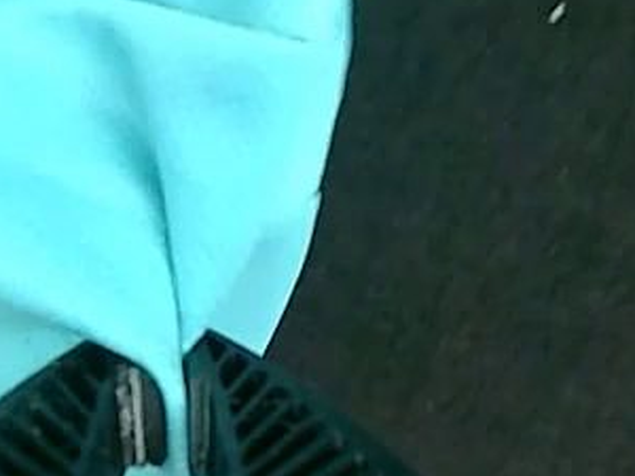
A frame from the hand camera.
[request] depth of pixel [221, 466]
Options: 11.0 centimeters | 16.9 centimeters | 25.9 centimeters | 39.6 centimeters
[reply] 11.0 centimeters
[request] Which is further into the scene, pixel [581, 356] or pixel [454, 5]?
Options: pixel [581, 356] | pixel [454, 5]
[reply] pixel [581, 356]
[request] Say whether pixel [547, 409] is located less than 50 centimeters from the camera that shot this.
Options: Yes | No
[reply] Yes
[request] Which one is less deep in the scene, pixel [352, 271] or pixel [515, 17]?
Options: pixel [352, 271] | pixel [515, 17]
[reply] pixel [515, 17]
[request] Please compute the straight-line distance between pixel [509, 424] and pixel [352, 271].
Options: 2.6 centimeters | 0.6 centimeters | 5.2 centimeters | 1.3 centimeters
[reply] 5.2 centimeters
